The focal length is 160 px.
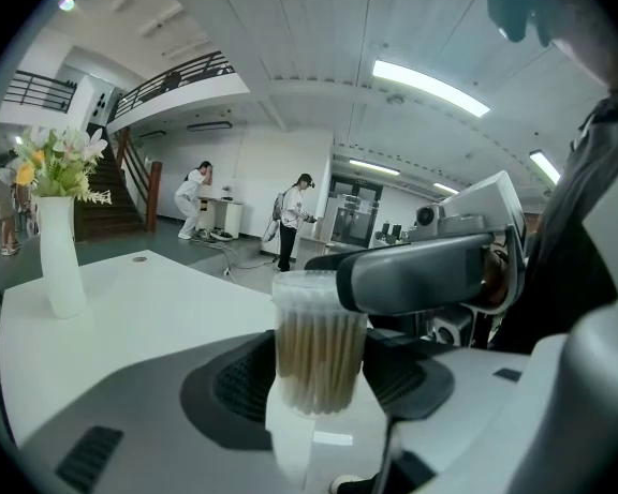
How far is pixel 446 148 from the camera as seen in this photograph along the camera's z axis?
2113 mm

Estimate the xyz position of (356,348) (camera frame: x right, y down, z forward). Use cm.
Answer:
(2.5, 5.5, 7.6)

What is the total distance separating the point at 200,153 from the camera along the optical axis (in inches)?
123.08

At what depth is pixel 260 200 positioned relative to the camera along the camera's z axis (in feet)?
10.403

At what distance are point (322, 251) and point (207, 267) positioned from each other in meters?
1.510

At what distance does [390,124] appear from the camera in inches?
84.76

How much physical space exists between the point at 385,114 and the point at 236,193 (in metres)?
3.108

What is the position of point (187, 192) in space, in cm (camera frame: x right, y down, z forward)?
(-196.3, -88.9, 220.5)

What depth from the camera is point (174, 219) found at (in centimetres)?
343.6

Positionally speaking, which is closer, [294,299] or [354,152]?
[294,299]

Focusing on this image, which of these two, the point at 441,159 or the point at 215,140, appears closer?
the point at 441,159

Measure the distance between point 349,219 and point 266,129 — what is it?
145.04 inches

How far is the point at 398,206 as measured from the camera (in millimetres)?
4774

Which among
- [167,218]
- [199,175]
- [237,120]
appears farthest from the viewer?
[167,218]

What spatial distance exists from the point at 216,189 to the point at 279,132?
71.71 inches

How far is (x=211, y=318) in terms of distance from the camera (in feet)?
1.012

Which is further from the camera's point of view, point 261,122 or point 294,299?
point 261,122

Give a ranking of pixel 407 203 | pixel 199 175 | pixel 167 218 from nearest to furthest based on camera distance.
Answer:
pixel 199 175 < pixel 167 218 < pixel 407 203

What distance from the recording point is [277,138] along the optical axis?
9.642 feet

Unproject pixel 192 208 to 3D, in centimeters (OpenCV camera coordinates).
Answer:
(-192.8, -64.7, 233.4)

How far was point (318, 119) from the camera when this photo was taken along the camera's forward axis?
2.535m

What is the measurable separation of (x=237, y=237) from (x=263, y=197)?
3.114ft

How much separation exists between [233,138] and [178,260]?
293.8 centimetres
